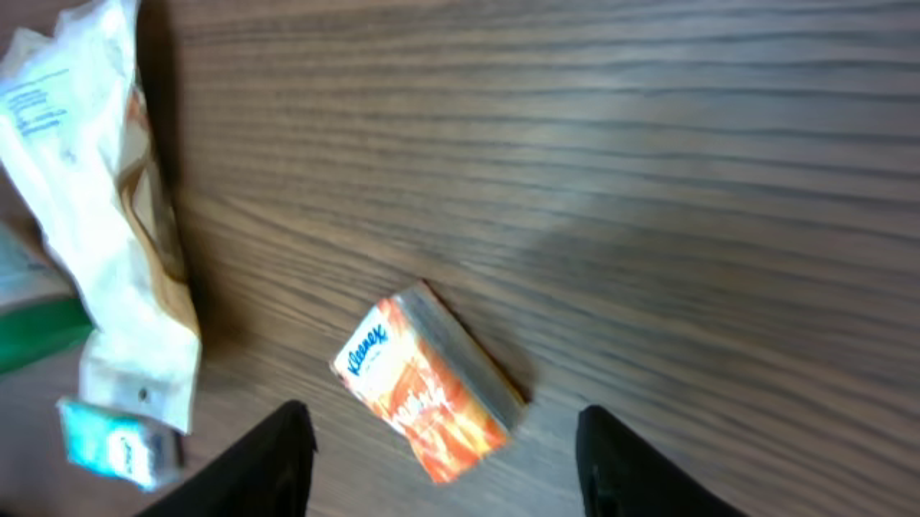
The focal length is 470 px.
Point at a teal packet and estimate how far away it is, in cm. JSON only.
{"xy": [122, 445], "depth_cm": 28.5}
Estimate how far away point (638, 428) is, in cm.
18.5
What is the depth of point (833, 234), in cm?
14.7
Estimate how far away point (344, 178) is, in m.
0.212
